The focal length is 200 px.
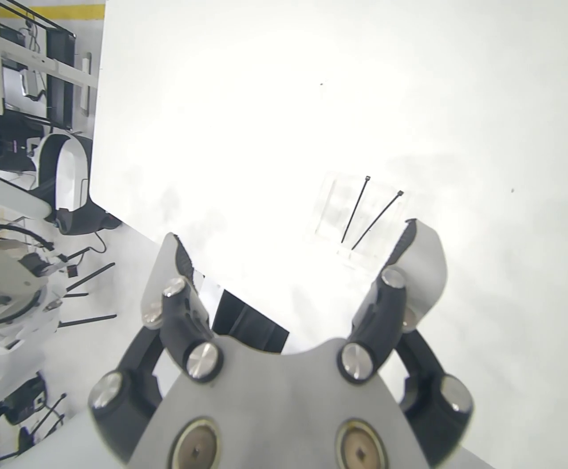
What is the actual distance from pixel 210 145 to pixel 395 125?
300mm

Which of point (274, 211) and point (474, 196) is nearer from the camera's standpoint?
point (474, 196)

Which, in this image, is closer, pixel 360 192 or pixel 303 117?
pixel 360 192

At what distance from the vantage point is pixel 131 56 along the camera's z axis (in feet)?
1.306

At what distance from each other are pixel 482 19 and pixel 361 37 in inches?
4.60

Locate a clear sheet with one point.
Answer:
(327, 208)

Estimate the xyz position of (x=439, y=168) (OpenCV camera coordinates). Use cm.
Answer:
(15.9, -5.7, 22.2)

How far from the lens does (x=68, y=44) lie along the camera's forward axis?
66.36 inches

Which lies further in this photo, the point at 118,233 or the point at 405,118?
the point at 118,233

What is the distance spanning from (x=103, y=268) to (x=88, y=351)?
4.471 ft

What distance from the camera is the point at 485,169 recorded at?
20.5cm

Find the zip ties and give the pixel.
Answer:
[354, 208]

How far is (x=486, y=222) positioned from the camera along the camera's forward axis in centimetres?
20.8

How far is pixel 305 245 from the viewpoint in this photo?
304 millimetres

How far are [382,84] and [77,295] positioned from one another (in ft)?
10.446

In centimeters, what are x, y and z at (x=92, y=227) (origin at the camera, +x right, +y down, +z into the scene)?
(-136.9, 5.2, 130.9)

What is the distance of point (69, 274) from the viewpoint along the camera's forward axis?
2.136 metres

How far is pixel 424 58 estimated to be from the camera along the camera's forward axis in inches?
8.51

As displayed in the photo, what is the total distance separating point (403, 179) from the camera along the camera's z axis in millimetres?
238
